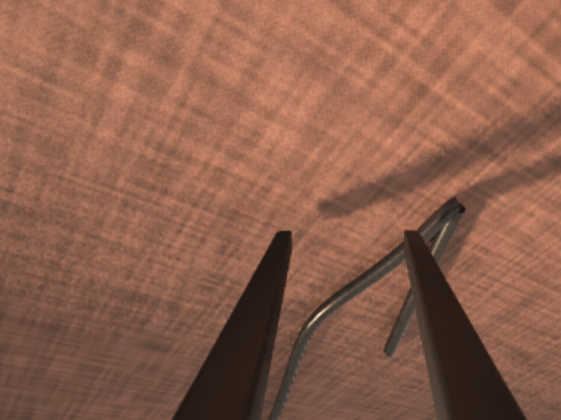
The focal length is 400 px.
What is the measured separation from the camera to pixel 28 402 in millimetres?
234

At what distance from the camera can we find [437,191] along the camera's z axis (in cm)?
13.4

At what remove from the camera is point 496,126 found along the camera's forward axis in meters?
0.12

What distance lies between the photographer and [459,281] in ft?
0.56

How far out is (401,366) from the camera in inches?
8.67

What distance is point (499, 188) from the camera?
13.3cm

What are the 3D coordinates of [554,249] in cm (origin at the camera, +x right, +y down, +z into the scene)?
(11.6, 1.7, 15.5)

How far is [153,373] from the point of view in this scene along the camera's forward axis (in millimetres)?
217

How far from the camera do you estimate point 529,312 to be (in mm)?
187

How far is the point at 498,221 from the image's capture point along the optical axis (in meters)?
0.14
